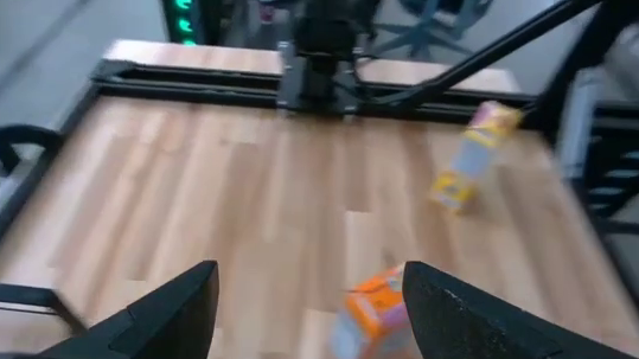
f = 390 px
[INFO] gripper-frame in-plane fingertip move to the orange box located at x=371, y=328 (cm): right by 5.6, down by 12.0
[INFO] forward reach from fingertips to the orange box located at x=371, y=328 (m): 0.139
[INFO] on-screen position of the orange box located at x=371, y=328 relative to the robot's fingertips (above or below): below
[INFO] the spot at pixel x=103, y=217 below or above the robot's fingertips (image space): above
